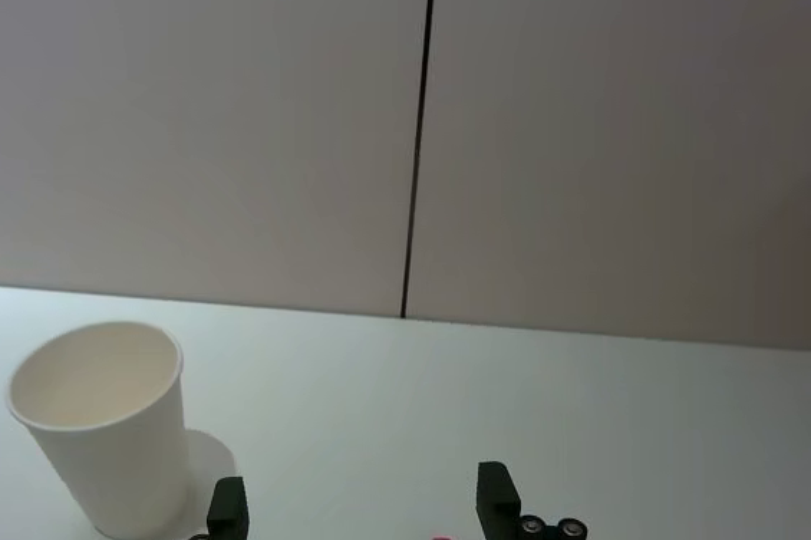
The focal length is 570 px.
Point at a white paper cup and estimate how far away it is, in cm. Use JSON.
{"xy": [98, 395], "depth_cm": 34.0}
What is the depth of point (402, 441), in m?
0.42
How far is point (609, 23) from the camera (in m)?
0.36
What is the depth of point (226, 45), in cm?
39.7
